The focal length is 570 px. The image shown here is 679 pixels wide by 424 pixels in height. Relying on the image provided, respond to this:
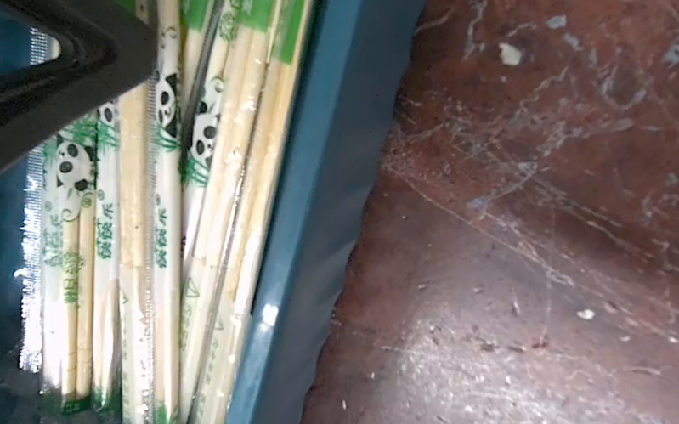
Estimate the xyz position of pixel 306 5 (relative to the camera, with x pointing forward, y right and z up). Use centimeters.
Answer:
(15.6, -0.9, 5.3)

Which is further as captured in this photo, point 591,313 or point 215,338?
point 215,338

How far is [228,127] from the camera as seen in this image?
174 millimetres

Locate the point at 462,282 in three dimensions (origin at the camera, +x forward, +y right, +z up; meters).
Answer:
(0.159, 0.035, -0.018)

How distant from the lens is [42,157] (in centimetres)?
20.9

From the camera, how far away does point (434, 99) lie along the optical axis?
154 mm

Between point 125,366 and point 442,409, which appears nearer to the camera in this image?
point 442,409

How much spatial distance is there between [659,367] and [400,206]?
76mm

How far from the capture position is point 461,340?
0.162m

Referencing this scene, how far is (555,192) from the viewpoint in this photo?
0.471 ft

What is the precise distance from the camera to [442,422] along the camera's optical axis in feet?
0.553

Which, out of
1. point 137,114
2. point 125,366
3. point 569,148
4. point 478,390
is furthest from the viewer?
point 125,366

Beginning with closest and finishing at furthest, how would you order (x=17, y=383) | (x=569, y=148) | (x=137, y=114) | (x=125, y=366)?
(x=569, y=148) < (x=137, y=114) < (x=125, y=366) < (x=17, y=383)

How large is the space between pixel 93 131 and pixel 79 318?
2.53 inches

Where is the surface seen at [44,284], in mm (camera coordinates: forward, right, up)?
(220, -111, -25)

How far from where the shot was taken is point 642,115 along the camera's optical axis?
0.432 feet

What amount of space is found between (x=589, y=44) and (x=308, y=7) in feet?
0.241

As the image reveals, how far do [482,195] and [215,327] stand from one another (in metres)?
0.097

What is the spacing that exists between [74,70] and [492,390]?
140 mm

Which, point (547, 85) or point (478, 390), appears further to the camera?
point (478, 390)

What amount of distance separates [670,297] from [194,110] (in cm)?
14.3

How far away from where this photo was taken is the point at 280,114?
0.168 m

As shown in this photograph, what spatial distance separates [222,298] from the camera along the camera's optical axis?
18.8cm
